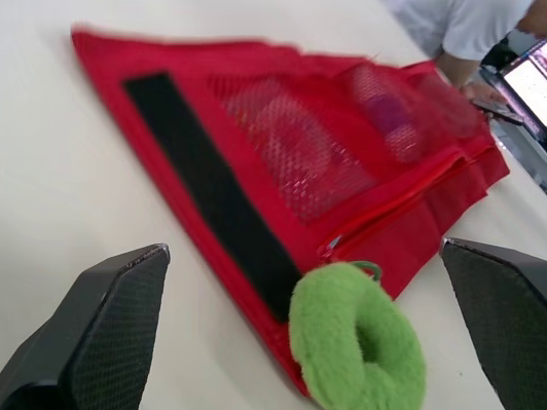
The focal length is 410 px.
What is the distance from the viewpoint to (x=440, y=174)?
0.26 meters

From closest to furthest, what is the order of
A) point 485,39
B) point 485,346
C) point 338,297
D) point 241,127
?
point 485,346 < point 338,297 < point 241,127 < point 485,39

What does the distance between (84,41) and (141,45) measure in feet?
0.09

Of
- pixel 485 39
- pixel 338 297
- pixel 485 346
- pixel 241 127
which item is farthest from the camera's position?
pixel 485 39

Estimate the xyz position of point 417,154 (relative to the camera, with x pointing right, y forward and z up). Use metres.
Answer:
(0.102, 0.285, 0.035)

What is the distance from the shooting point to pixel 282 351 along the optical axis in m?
0.14

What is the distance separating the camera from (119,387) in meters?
0.07

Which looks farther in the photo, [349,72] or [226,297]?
[349,72]

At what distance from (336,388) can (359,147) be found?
0.522 ft

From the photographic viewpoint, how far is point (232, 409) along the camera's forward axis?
0.12m

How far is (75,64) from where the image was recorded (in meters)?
0.16

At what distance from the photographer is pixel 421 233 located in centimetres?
24.0

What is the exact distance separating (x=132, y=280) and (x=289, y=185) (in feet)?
0.41

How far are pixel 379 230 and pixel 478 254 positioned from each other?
12.9cm

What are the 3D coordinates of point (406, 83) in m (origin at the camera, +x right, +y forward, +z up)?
(0.111, 0.337, 0.101)

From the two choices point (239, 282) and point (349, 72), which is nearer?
point (239, 282)

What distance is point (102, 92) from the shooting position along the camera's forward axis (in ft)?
0.52

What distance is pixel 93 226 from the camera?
12.7 centimetres

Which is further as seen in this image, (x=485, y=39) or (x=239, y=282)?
(x=485, y=39)

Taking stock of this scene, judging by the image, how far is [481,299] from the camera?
0.08 m

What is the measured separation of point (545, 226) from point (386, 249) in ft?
1.31

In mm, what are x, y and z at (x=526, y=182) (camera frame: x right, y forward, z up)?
(372, 587, 33)

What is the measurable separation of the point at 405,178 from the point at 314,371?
5.73 inches
